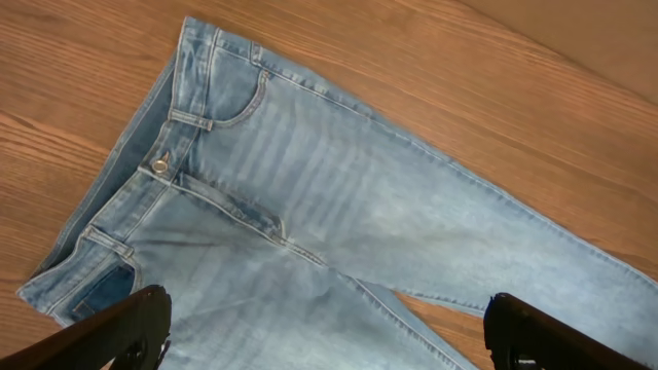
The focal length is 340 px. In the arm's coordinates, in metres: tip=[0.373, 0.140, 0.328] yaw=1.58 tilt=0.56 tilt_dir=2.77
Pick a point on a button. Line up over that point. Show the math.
Button: pixel (160, 163)
Where the gripper would land: (269, 227)
Offset right in the image ≈ -0.129 m
Offset up in the image ≈ 0.075 m
Image right, in the arm's axes = (cos(yaw), sin(yaw)) = (cos(1.58), sin(1.58)) = (-0.009, 1.000)
Image up, in the arm's axes = (-sin(yaw), cos(yaw)) = (-1.000, -0.009)
Move = offset right × image right + offset up × image up = -0.129 × (-0.009, 1.000) + 0.075 × (-1.000, -0.009) = (-0.074, -0.130) m
New position = tip + move = (0.373, 0.140) + (-0.074, -0.130) = (0.299, 0.010) m
Distance to move = √((-0.074)² + (-0.130)²) = 0.150 m
Lined up already (within 0.02 m)? 0.150 ≥ 0.02, so no
